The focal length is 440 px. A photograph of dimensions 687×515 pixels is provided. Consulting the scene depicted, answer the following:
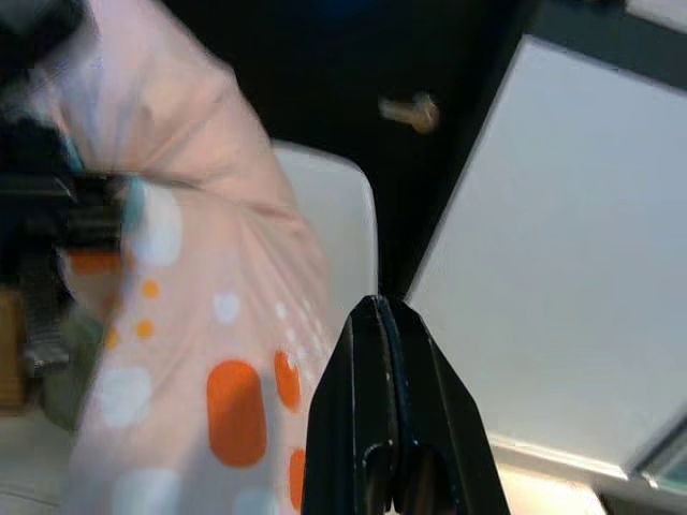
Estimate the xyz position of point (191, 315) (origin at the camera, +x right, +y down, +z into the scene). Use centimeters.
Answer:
(-7.1, 3.0, 20.4)

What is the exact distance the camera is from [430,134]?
790 millimetres

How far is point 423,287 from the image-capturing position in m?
0.927

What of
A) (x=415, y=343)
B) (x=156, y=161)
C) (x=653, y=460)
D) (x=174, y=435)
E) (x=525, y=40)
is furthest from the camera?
(x=653, y=460)

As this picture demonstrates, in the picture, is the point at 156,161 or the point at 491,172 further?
the point at 491,172

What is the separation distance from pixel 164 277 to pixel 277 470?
0.335ft

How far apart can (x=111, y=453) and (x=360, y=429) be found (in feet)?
0.448

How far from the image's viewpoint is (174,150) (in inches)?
11.11

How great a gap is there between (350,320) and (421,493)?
37mm

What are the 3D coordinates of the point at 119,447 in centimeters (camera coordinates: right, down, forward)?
(-8.4, 7.3, 16.2)

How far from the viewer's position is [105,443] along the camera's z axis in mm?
162

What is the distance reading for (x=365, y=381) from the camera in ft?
0.252

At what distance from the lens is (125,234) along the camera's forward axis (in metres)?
0.202

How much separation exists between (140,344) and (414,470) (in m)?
0.151

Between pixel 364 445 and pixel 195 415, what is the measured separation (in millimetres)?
131

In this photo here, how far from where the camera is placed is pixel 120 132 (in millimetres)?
257

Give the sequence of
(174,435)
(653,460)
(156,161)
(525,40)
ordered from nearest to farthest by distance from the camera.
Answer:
1. (174,435)
2. (156,161)
3. (525,40)
4. (653,460)

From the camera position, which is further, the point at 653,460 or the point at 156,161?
the point at 653,460

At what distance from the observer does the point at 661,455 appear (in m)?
1.090

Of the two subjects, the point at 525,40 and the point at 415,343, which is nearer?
the point at 415,343

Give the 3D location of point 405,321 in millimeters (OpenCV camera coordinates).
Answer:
(13, 15, 93)

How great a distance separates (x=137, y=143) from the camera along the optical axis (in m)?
0.264

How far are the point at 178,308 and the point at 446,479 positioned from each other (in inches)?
6.60
